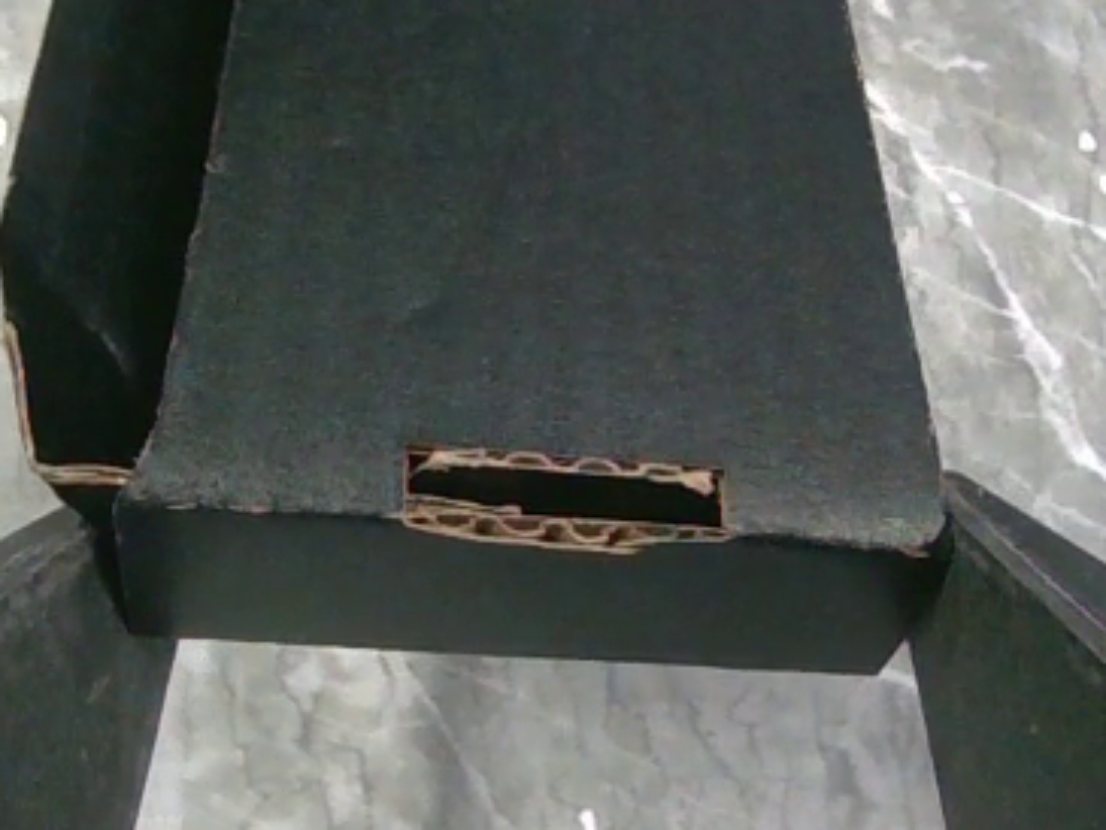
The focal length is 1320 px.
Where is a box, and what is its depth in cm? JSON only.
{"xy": [537, 428], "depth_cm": 12.2}
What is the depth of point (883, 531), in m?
0.125
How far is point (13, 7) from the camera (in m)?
0.251
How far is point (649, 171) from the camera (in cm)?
14.3
